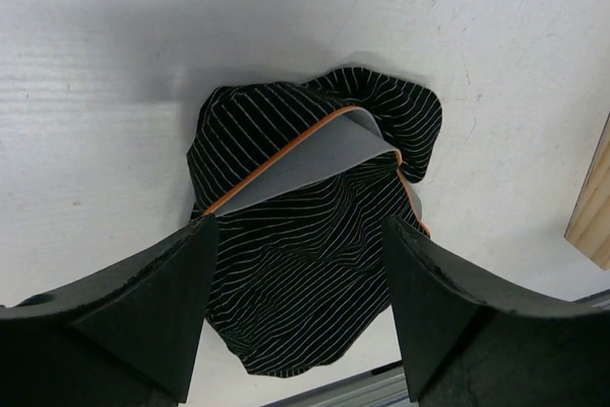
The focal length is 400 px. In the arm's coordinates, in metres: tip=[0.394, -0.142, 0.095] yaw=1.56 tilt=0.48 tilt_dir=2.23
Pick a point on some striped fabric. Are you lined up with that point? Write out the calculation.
Striped fabric: pixel (299, 288)
Where the gripper would land: (275, 176)
Error right in the picture ≈ 0.016 m
Error up in the picture ≈ -0.101 m
Picture right, in the arm's axes = (cos(yaw), sin(yaw)) = (cos(1.56), sin(1.56)) = (0.011, 1.000)
Picture up, in the arm's axes = (-sin(yaw), cos(yaw)) = (-1.000, 0.011)
Move = error right * picture right + error up * picture up = 0.016 * (0.011, 1.000) + (-0.101) * (-1.000, 0.011) = (0.101, 0.015) m
New position = tip + move = (0.394, -0.142) + (0.101, 0.015) = (0.495, -0.127) m
Length of the move = sqrt(0.101^2 + 0.015^2) = 0.102 m
Lined up (within 0.02 m)? 0.102 >= 0.02, so no
